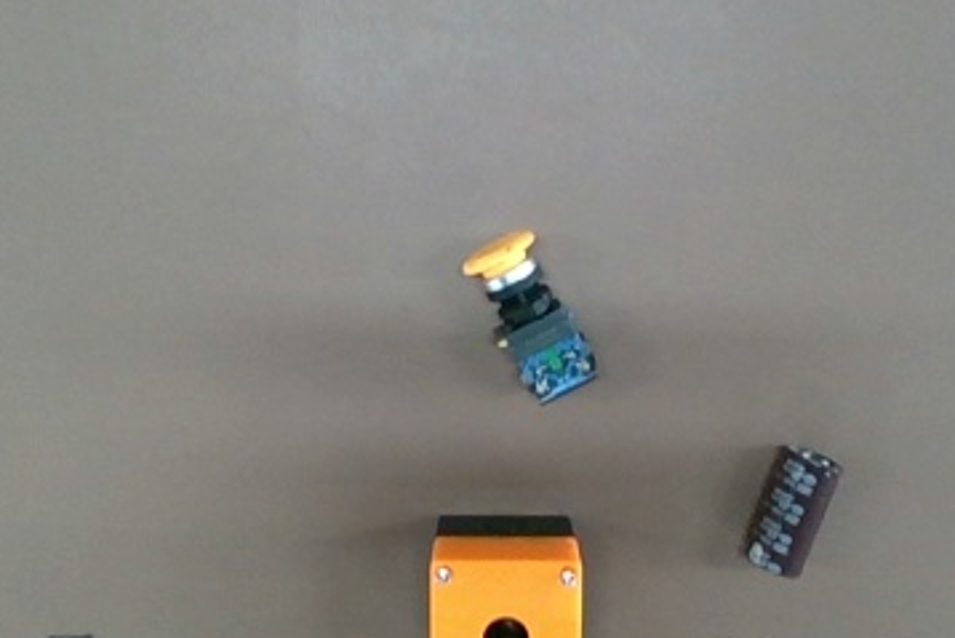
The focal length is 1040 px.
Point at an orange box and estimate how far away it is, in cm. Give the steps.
Position in the image: (505, 572)
Opposite edges: (430, 615), (580, 615)
Span in the image = 580 − 430 = 150 px
True span ≈ 7.1 cm
Depth = focal length × true span / span in the image = 1040 × 7.1 / 150 = 49.2 cm
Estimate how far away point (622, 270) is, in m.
0.528
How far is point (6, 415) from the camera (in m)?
0.544
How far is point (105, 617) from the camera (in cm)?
56.0
